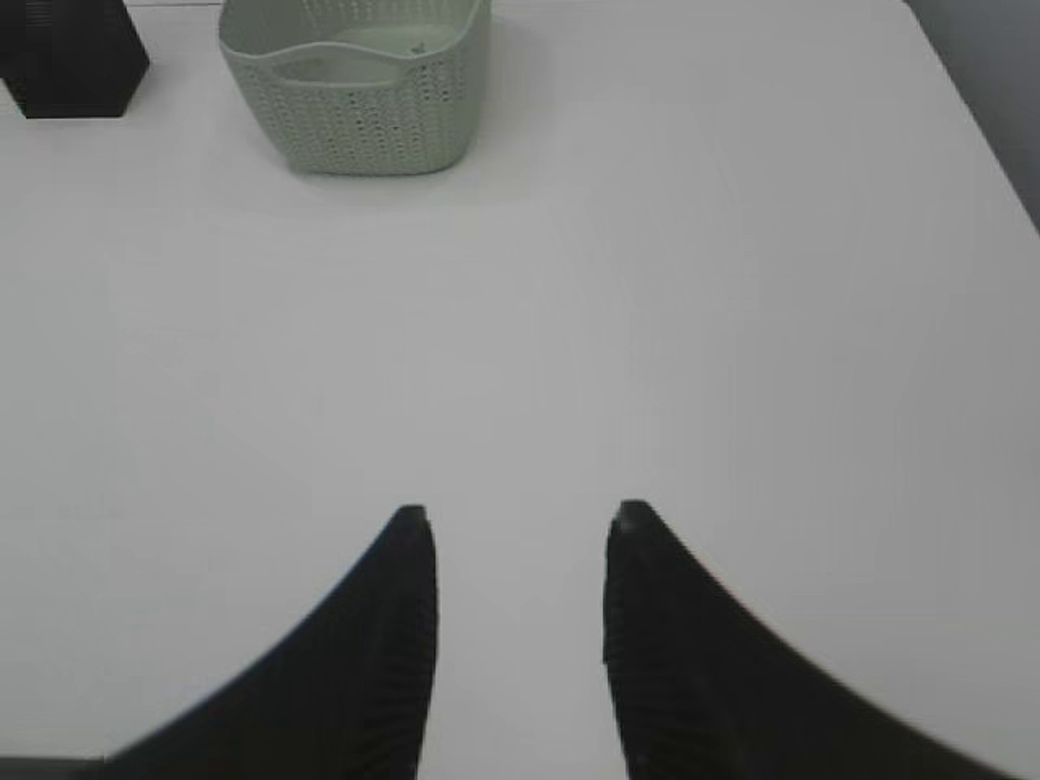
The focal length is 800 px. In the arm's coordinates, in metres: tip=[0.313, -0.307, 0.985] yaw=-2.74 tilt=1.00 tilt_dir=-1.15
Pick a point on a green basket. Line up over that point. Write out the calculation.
Green basket: pixel (359, 106)
Going straight down, the gripper lands at: (528, 740)
Gap right in the image ≈ -0.088 m
Gap up in the image ≈ 0.332 m
Image right, in the arm's axes = (cos(yaw), sin(yaw)) = (cos(-2.74), sin(-2.74)) = (-0.920, -0.391)
Image up, in the arm's axes = (-sin(yaw), cos(yaw)) = (0.391, -0.920)
Move = gap right · image right + gap up · image up = -0.088 · (-0.920, -0.391) + 0.332 · (0.391, -0.920) = (0.211, -0.271) m
Target = tip + move = (0.313, -0.307) + (0.211, -0.271) = (0.524, -0.578) m
Distance to move = √(0.211² + (-0.271)²) = 0.343 m
Lined up already (within 0.02 m)? 0.343 ≥ 0.02, so no
